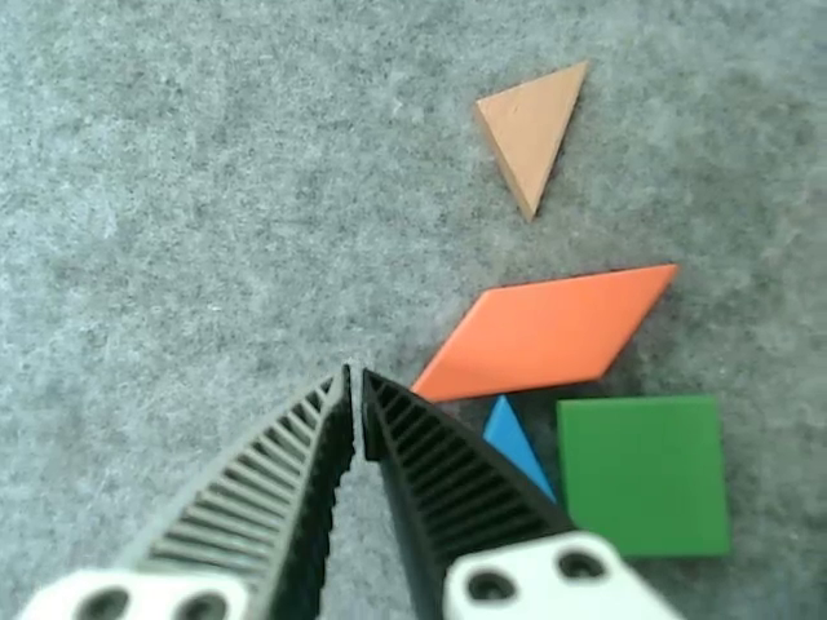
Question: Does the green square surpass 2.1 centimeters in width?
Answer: yes

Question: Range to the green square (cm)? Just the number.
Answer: 13.4

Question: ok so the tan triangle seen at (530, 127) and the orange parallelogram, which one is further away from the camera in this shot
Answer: tan triangle

